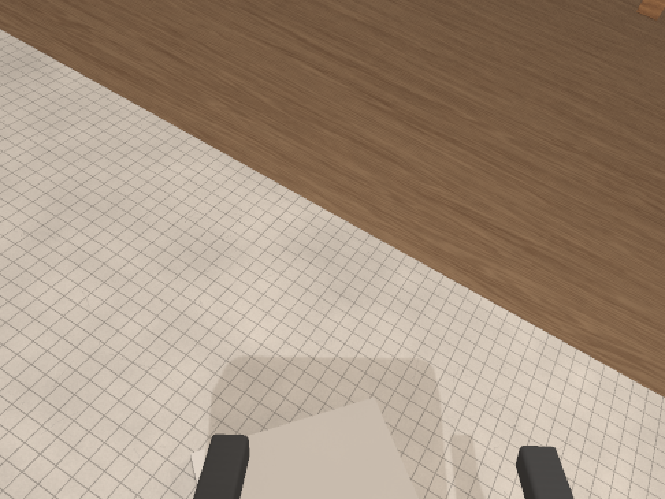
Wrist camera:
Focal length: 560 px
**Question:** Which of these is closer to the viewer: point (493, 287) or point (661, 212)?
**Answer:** point (493, 287)

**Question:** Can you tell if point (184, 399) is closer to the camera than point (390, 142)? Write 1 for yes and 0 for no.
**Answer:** 1

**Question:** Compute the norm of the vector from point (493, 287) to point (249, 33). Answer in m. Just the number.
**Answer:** 1.18

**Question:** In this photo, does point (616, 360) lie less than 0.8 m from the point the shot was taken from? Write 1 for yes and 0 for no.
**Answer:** 0

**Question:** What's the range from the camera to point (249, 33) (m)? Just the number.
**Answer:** 1.88

